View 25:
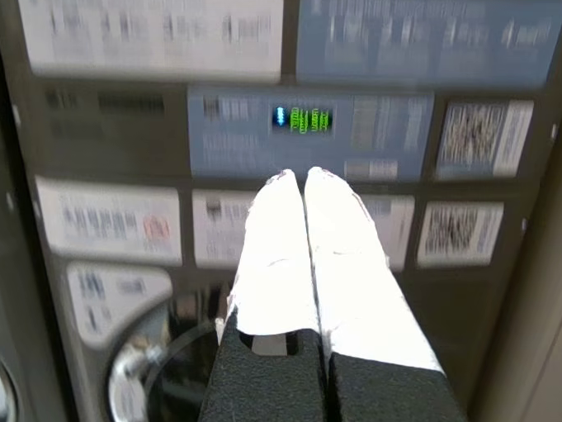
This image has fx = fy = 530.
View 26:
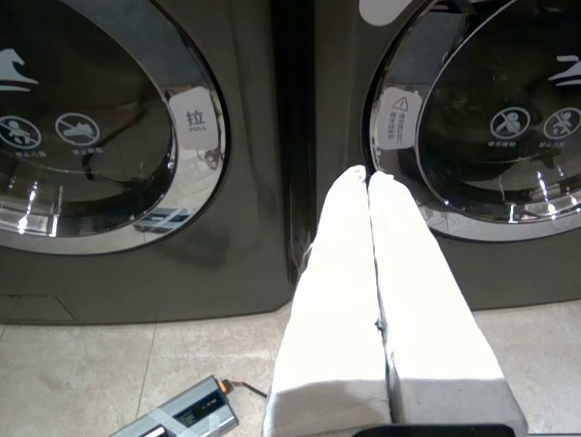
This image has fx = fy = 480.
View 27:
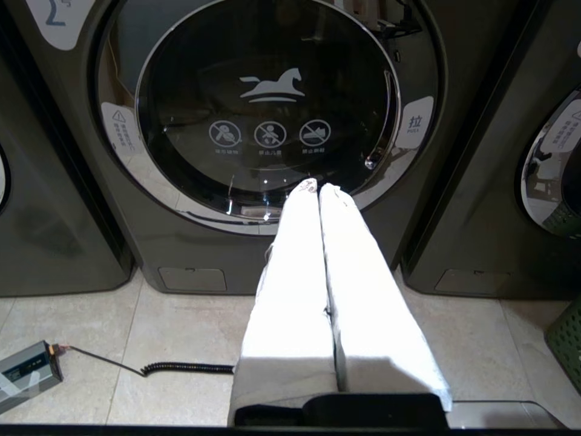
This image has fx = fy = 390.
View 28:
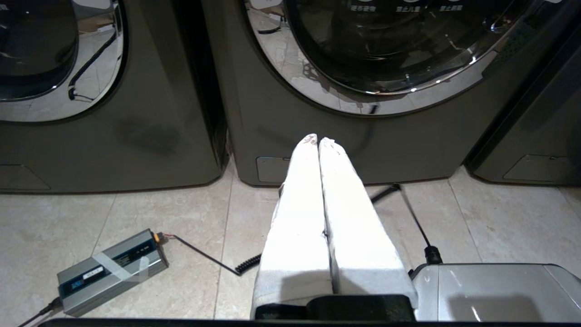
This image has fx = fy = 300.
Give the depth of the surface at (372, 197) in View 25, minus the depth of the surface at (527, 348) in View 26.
-33.5cm
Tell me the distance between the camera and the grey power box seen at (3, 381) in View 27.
87.2cm
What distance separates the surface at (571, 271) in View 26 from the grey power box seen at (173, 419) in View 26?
83.9cm
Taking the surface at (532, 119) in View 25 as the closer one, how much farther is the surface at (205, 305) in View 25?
12.3cm
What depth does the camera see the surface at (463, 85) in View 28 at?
60.7cm
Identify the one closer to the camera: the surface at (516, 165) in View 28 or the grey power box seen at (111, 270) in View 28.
The grey power box seen at (111, 270) in View 28
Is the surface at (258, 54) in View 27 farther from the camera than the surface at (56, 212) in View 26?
No
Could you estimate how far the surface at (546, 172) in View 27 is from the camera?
71.5cm
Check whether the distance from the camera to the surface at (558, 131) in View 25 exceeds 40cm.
Yes
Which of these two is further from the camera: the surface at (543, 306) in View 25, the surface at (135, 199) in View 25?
The surface at (543, 306) in View 25
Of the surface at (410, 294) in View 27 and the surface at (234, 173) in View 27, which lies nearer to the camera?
The surface at (234, 173) in View 27
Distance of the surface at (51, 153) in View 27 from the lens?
70.6cm
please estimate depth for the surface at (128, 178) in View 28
80.7cm
